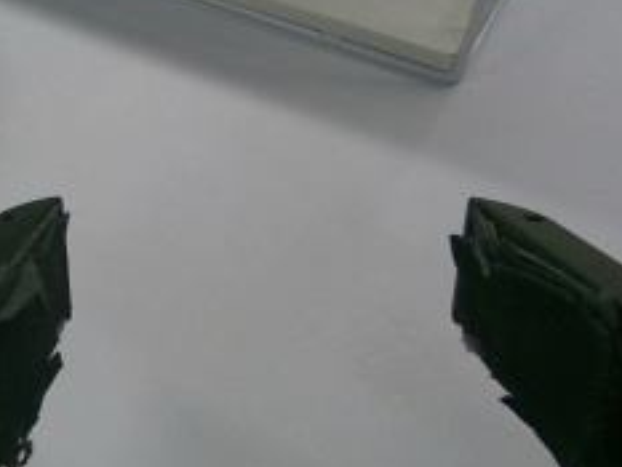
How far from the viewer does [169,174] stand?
234 mm

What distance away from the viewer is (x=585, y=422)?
0.261 feet

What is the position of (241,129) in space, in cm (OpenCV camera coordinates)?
(-3.0, -4.5, 24.8)

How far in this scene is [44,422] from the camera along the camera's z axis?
0.181 meters

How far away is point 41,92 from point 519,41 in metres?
0.223

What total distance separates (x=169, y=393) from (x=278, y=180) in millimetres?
94

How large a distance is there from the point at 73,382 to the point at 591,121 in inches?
8.90

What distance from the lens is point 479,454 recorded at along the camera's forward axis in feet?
0.609

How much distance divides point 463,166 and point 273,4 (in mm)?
117

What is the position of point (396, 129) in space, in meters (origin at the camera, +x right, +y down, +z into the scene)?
(0.035, -0.044, 0.250)

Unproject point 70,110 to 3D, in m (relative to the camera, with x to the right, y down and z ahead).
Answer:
(-0.110, -0.056, 0.250)

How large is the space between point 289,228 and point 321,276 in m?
0.023

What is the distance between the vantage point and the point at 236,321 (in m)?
0.203

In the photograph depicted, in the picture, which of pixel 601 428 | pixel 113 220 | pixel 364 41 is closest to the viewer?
pixel 601 428

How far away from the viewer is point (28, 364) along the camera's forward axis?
7.5 cm

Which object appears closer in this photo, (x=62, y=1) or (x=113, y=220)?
(x=113, y=220)

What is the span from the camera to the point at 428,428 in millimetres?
189

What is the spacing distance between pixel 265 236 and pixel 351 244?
0.104 ft

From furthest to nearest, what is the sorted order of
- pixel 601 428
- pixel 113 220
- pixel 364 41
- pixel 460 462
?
pixel 364 41
pixel 113 220
pixel 460 462
pixel 601 428

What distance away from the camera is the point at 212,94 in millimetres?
258

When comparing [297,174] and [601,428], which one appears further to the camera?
[297,174]

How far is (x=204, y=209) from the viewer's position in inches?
8.91

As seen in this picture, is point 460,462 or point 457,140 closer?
point 460,462
